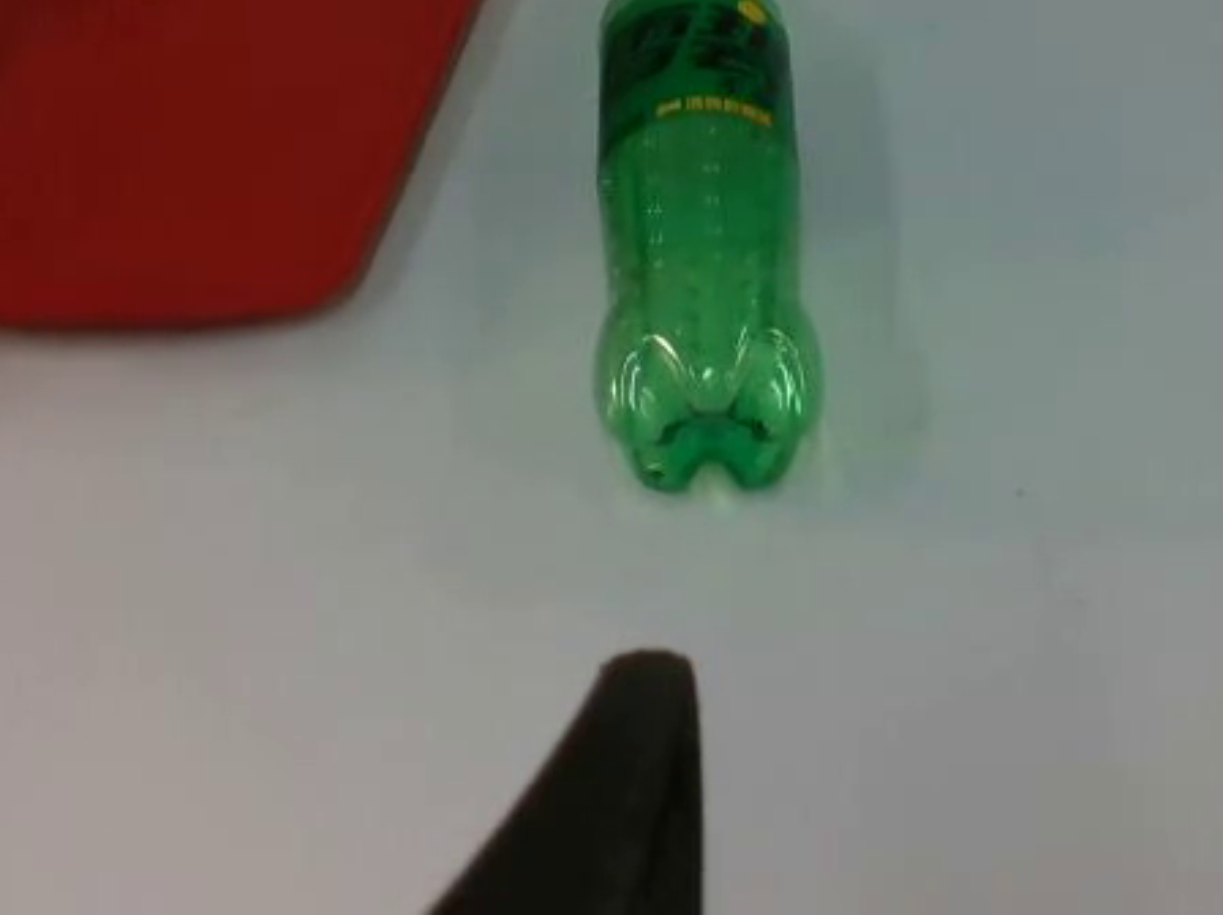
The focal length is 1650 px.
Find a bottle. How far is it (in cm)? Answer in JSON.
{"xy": [709, 371], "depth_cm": 43.8}
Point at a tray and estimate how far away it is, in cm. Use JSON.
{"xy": [164, 110], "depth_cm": 56.6}
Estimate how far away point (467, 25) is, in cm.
59.2
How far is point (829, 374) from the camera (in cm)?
48.9
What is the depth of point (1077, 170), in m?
0.54
